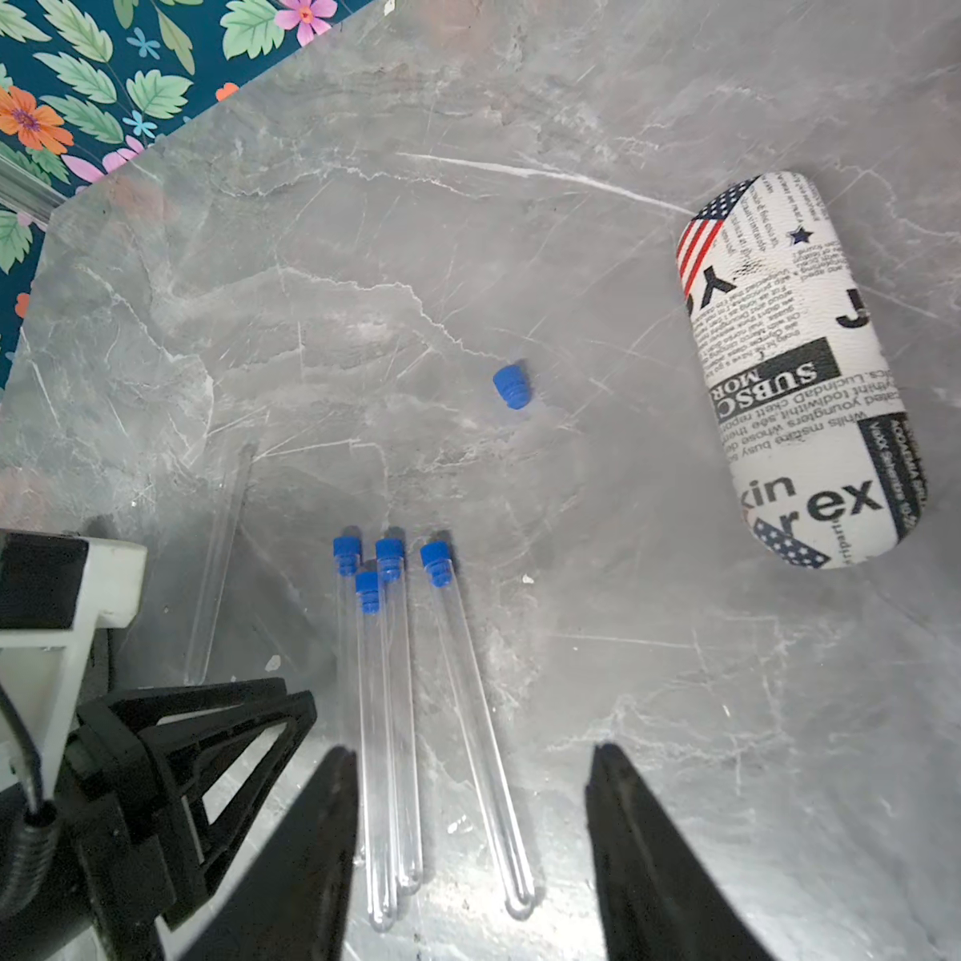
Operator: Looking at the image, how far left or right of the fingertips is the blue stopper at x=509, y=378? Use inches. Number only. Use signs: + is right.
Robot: 1.1
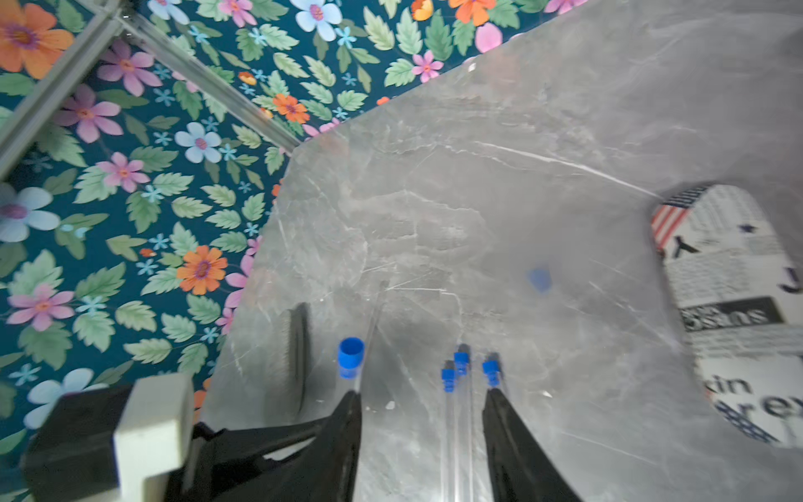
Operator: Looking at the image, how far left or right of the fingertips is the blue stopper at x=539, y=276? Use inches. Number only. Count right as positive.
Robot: 5.0
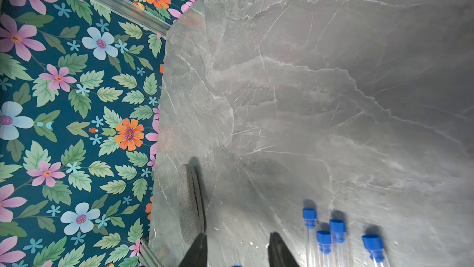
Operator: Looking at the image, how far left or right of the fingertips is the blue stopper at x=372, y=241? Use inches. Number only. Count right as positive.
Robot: 5.3
